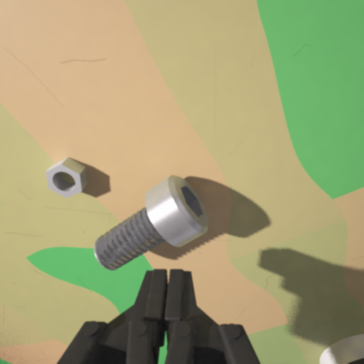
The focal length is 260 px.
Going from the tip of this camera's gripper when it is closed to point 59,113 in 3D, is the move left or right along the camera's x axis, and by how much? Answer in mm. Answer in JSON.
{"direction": "left", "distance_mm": 50}

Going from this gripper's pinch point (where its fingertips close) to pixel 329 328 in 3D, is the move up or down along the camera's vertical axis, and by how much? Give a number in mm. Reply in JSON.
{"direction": "down", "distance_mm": 66}

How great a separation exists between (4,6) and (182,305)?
128 millimetres

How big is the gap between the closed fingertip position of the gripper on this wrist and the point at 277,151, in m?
0.08

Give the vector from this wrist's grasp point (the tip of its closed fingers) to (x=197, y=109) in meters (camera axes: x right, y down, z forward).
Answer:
(0.012, -0.074, 0.008)

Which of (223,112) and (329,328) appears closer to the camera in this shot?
(223,112)

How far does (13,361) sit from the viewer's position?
21.8 cm

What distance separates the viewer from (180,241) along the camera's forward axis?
0.11 meters

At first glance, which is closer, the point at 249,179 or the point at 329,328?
the point at 249,179

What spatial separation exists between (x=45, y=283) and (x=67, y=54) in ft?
0.47

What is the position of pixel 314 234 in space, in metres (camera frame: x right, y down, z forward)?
(0.076, 0.030, 0.147)

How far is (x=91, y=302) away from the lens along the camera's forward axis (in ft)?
0.59

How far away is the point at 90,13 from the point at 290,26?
76 millimetres

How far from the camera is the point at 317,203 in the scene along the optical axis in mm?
136

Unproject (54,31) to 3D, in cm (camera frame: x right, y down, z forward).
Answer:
(-5.0, -5.9, 10.0)

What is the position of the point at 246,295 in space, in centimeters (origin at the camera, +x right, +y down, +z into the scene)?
(4.4, 7.6, 17.2)

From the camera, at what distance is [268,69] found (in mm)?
105

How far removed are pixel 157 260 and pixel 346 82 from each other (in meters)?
0.13

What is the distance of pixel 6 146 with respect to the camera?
0.12 metres

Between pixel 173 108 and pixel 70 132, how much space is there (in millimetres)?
50

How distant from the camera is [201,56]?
103mm

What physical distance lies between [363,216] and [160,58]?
0.438ft

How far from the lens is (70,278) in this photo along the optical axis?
167 millimetres

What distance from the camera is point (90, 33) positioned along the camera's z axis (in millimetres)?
100
